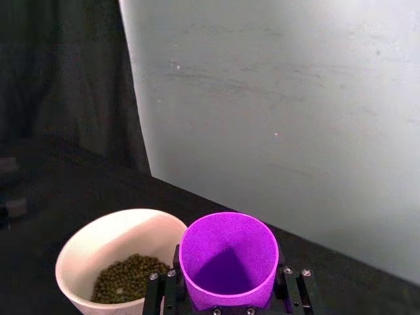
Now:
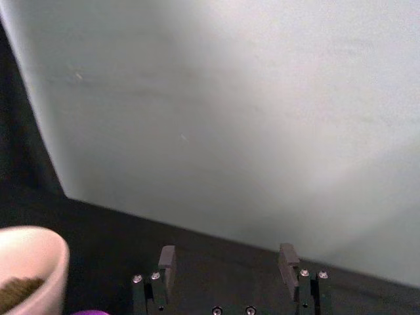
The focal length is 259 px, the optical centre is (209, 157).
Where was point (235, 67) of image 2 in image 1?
[349, 65]
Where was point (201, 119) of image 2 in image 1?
[298, 118]
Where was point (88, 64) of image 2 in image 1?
[189, 57]
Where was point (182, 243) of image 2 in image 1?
[286, 246]
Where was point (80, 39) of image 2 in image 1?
[185, 32]
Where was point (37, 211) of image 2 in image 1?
[145, 192]
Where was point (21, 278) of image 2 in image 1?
[144, 253]
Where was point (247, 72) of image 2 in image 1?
[363, 70]
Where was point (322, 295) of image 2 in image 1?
on the gripper
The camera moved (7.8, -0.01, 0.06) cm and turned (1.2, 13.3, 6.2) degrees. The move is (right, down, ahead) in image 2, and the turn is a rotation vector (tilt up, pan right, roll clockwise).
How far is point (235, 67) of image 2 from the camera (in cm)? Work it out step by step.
Match in image 1: (349, 65)
Lens distortion: small
Without the rotation = (349, 65) rotated by (-1.2, -13.3, -6.2) degrees = (269, 68)
Disparity in x = 269 - 235 = 34 px
Pixels from centre = 269 - 209 = 60 px
Depth = (focal length · move right - pixels from centre · move ahead) / disparity = (259 · 7.8 - 60 · 0.06) / 34 = (2020.2 - 3.6) / 34 = 2016.6 / 34 = 59.3 cm
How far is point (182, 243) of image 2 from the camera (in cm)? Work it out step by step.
Match in image 1: (286, 246)
Lens distortion: small
Without the rotation = (286, 246) rotated by (-1.2, -13.3, -6.2) degrees = (233, 243)
Disparity in x = 233 - 182 = 51 px
Pixels from centre = 233 - 209 = 24 px
Depth = (focal length · move right - pixels from centre · move ahead) / disparity = (259 · 7.8 - 24 · 0.06) / 51 = (2020.2 - 1.44) / 51 = 2018.76 / 51 = 39.6 cm
